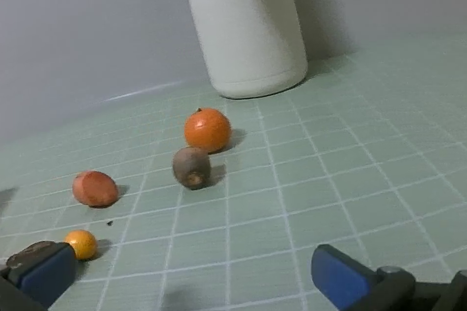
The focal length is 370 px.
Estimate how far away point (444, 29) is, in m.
0.46
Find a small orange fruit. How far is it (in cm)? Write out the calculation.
Pixel: (207, 129)
Edges: (185, 121), (230, 137)
Size in pixels = sqrt((230 - 185)**2 + (137 - 121)**2) = 48 px
Physical size ~ 4.2 cm
Depth = focal length * physical size / size in pixels = 370 * 4.2 / 48 = 32.4 cm
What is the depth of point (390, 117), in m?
0.29
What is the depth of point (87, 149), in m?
0.43
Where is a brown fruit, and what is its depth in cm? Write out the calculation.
Pixel: (96, 189)
Edges: (72, 189), (117, 189)
Size in pixels = 117 - 72 = 45 px
Physical size ~ 3.7 cm
Depth = focal length * physical size / size in pixels = 370 * 3.7 / 45 = 30.4 cm
